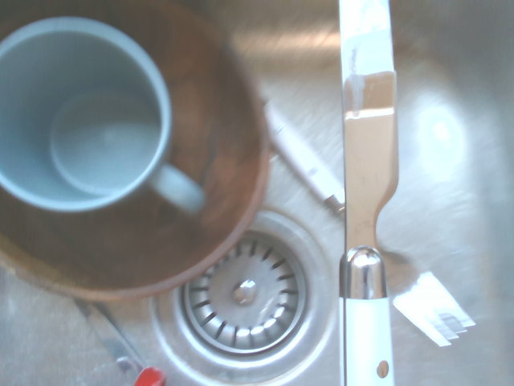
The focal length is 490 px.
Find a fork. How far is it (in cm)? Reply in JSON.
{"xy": [434, 309], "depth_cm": 31.9}
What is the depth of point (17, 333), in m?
0.309
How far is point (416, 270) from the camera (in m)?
0.321
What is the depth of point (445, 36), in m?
0.335
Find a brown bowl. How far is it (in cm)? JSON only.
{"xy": [218, 121], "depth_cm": 31.6}
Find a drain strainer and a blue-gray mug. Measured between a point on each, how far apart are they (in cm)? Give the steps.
Drain strainer: pixel (245, 293), depth ≈ 32.0 cm
Blue-gray mug: pixel (105, 153), depth ≈ 30.3 cm
Difference across the image ≈ 12.5 cm
Depth difference = 32.0 − 30.3 = 1.7 cm
Straight-line distance = √(difference across the image² + depth difference²) = √(12.5² + 1.7²) = 12.6 cm
